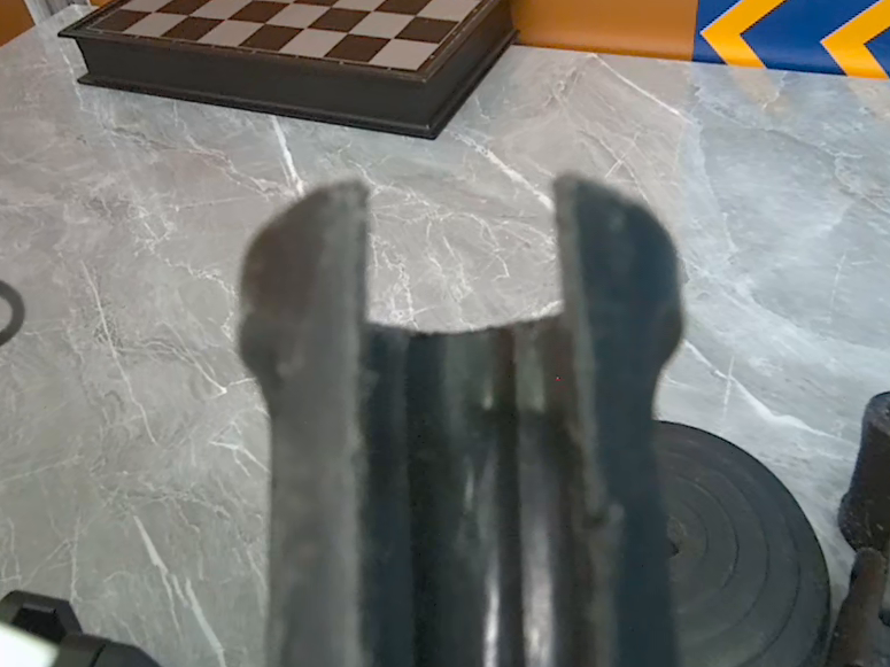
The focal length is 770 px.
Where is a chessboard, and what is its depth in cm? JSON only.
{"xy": [366, 48], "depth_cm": 51.8}
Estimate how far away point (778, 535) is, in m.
0.260
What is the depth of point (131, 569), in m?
0.297
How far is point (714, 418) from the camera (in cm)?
32.4
